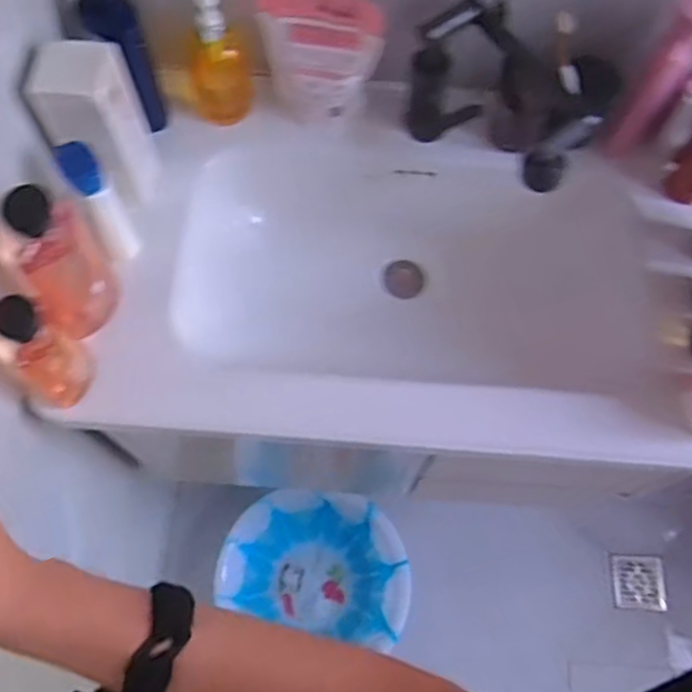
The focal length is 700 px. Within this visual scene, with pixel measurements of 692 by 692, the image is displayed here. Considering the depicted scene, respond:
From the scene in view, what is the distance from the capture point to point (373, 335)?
0.92m

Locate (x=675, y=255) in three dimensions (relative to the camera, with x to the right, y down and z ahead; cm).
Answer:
(38.4, -10.8, 81.2)

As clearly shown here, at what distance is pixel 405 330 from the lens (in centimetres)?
93.1

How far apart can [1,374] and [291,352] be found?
0.34 metres

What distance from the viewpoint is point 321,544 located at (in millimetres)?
1481

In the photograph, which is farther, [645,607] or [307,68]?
[645,607]

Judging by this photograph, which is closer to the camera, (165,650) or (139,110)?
(165,650)

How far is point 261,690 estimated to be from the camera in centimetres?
36.5

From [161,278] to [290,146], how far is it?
0.804 feet

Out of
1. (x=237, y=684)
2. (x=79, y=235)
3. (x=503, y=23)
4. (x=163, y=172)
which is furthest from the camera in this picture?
(x=163, y=172)

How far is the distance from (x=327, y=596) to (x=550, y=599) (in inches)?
17.70

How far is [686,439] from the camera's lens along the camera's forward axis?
0.74 meters

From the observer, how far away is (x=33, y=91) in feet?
2.10

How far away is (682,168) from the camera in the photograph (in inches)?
32.95

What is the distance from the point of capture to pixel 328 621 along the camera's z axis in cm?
138.4

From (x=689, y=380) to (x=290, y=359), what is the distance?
466 millimetres

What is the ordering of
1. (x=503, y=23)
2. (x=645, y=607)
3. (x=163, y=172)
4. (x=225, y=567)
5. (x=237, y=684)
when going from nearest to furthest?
(x=237, y=684), (x=503, y=23), (x=163, y=172), (x=225, y=567), (x=645, y=607)

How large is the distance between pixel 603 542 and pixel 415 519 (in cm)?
42.0

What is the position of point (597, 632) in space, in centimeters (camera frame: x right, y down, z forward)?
(49.8, 56.1, 145.5)

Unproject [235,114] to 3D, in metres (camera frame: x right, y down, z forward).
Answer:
(-0.138, -0.289, 0.851)

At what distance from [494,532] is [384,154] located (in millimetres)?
890

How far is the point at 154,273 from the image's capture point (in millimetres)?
790

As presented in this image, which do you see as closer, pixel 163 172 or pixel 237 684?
pixel 237 684
